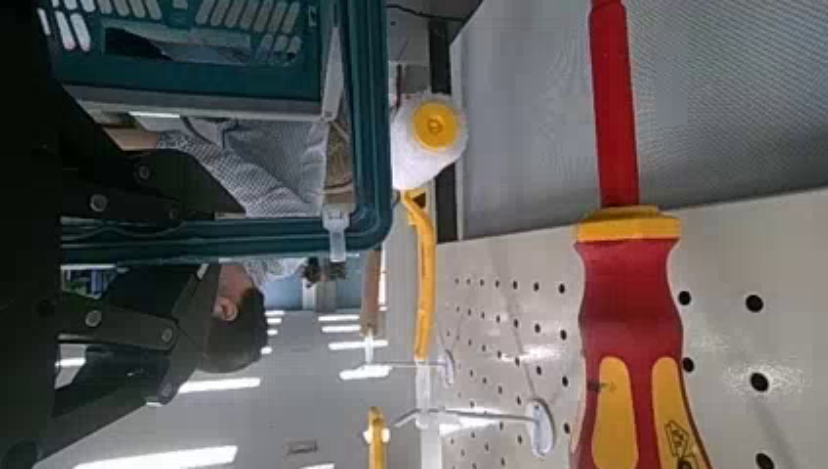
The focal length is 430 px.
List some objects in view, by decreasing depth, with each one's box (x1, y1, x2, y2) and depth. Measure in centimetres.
1. gray cloth: [158, 119, 328, 287]; 113.5 cm
2. metal pegboard hook: [363, 334, 457, 389]; 46.1 cm
3. metal pegboard hook: [393, 399, 557, 457]; 29.0 cm
4. white paint roller: [391, 94, 469, 192]; 23.5 cm
5. white pegboard: [437, 192, 828, 469]; 16.0 cm
6. red and yellow screwdriver: [572, 0, 711, 469]; 9.5 cm

